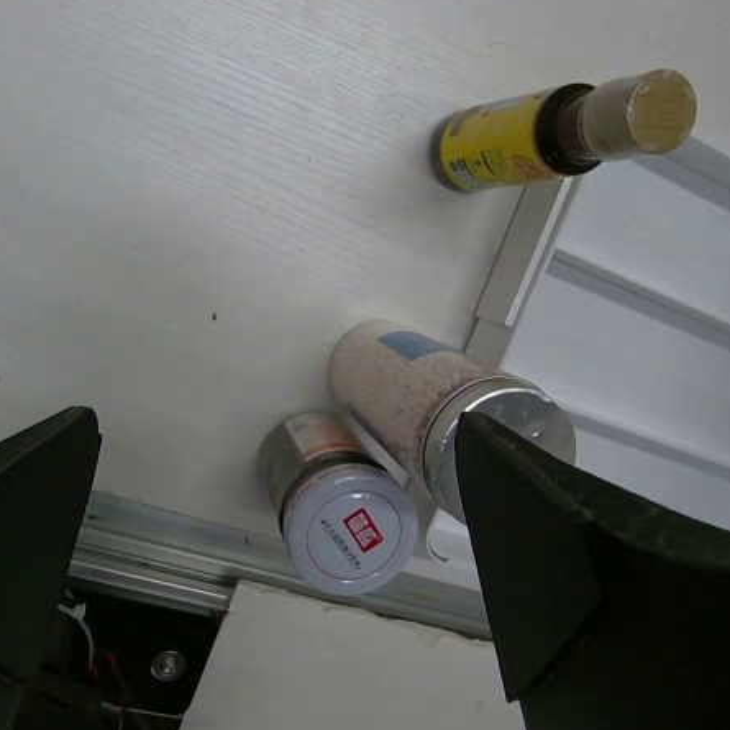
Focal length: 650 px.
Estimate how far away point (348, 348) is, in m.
0.35
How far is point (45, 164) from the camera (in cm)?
32.0
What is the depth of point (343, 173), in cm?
35.0
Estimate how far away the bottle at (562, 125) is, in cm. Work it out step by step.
Physical size: about 3.5 cm
Endpoints: (554, 89), (574, 174)
Size in the image = sqrt((574 - 554)^2 + (174 - 89)^2) = 87 px
Depth = focal length * physical size / size in the image = 650 * 3.5 / 87 = 26.1 cm
